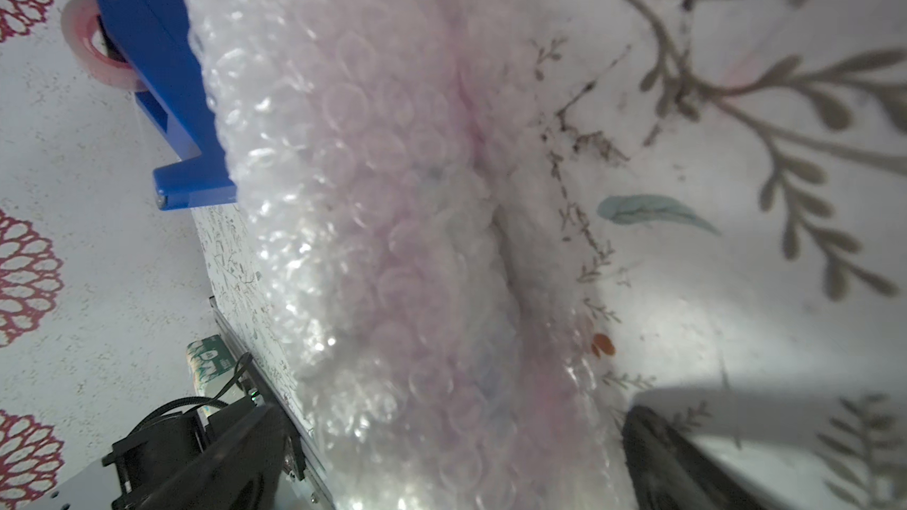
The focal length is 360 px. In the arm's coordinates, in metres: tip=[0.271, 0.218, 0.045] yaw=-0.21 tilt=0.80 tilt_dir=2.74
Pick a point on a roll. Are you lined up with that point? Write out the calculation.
Roll: pixel (390, 191)
Where the gripper would land if lowered vertically: (456, 429)
Gap right in the image: about -0.017 m
Gap up in the image: about 0.060 m
Image right, in the arm's axes = (cos(yaw), sin(yaw)) = (cos(-0.21), sin(-0.21)) = (0.978, -0.208)
Image up, in the arm's axes = (-sin(yaw), cos(yaw)) = (0.208, 0.978)
Move = gap right * image right + gap up * image up = -0.017 * (0.978, -0.208) + 0.060 * (0.208, 0.978) = (-0.004, 0.062) m
Goal = tip + move = (0.271, 0.218) + (-0.004, 0.062) = (0.267, 0.280) m
Distance to move = sqrt((-0.004)^2 + 0.062^2) = 0.062 m
Lined up (within 0.02 m)? 0.062 >= 0.02, so no
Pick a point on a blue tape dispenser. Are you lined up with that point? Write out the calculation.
Blue tape dispenser: pixel (147, 53)
Where the gripper would land if lowered vertically: (456, 429)
Gap right in the image: about -0.212 m
Gap up in the image: about 0.099 m
Image right, in the arm's axes = (cos(yaw), sin(yaw)) = (cos(-0.21), sin(-0.21)) = (0.978, -0.208)
Image up, in the arm's axes = (-sin(yaw), cos(yaw)) = (0.208, 0.978)
Move = gap right * image right + gap up * image up = -0.212 * (0.978, -0.208) + 0.099 * (0.208, 0.978) = (-0.187, 0.141) m
Goal = tip + move = (0.271, 0.218) + (-0.187, 0.141) = (0.084, 0.359) m
Distance to move = sqrt((-0.187)^2 + 0.141^2) = 0.234 m
Lined up (within 0.02 m)? 0.234 >= 0.02, so no
